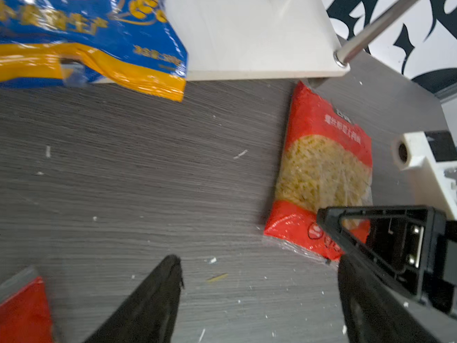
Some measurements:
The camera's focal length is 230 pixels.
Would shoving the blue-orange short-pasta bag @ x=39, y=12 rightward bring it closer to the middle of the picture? yes
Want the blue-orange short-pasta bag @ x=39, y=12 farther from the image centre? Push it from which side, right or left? right
